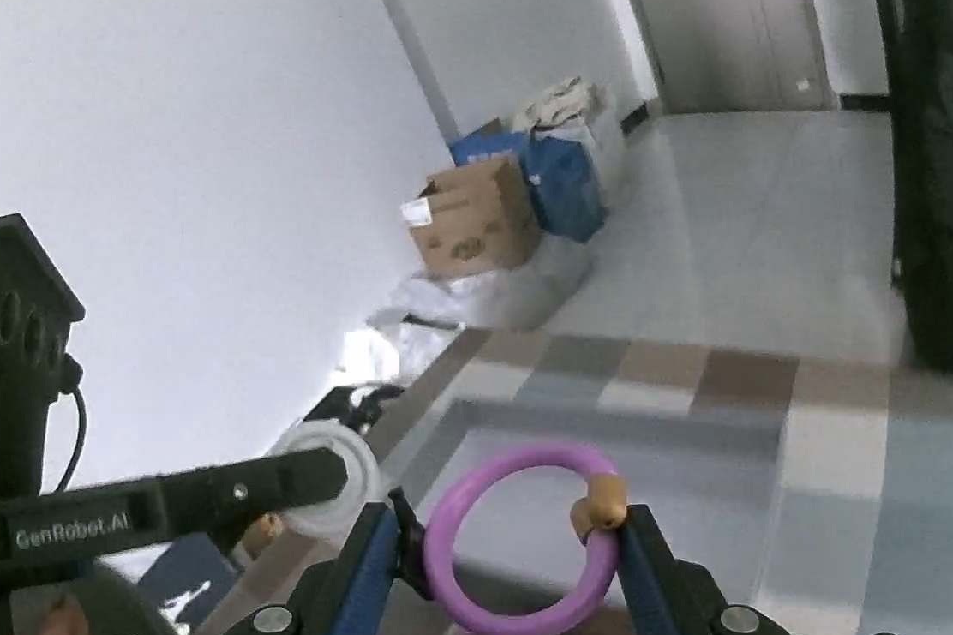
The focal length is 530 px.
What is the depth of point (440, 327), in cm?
124.6
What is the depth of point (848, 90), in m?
1.68
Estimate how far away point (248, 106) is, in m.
0.92
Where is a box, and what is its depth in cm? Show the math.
Location: (473, 222)
Endpoints: (414, 240), (530, 202)
Apparent size = sqrt((530 - 414)^2 + (240 - 202)^2) = 122 px
Physical size ≈ 29.1 cm
Depth = focal length * physical size / apparent size = 530 * 29.1 / 122 = 126.4 cm
